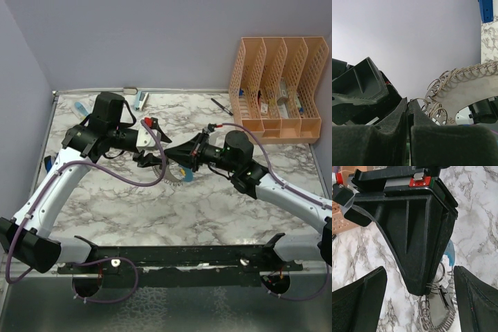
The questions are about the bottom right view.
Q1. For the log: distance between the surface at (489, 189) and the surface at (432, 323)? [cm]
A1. About 43.7 centimetres

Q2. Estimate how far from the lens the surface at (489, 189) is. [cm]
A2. About 48.4 centimetres

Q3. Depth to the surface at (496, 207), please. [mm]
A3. About 458 millimetres

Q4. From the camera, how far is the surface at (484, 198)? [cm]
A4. About 48.0 centimetres

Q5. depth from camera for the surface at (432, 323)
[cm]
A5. About 16.3 centimetres

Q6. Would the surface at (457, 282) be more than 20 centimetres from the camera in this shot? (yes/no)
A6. No

